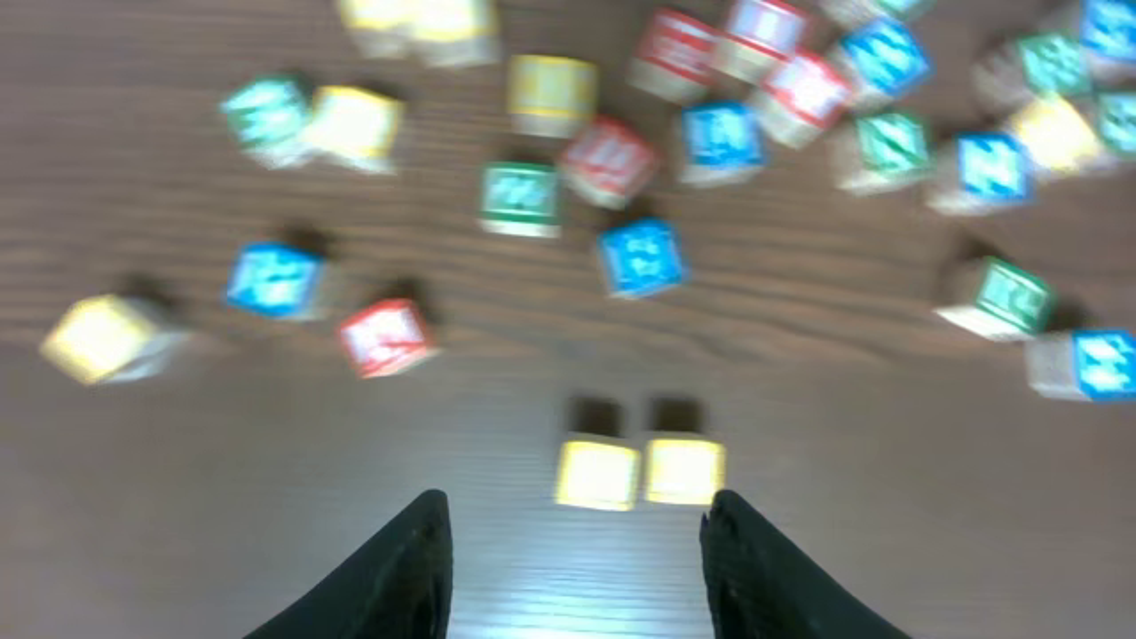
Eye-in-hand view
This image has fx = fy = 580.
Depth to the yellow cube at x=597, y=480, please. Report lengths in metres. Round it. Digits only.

0.27

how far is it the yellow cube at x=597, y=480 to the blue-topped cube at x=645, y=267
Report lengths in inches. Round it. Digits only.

4

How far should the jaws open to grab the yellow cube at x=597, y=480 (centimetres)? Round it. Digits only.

4

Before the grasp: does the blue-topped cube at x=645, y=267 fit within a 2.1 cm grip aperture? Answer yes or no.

No

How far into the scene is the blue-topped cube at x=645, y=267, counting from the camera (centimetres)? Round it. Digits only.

28

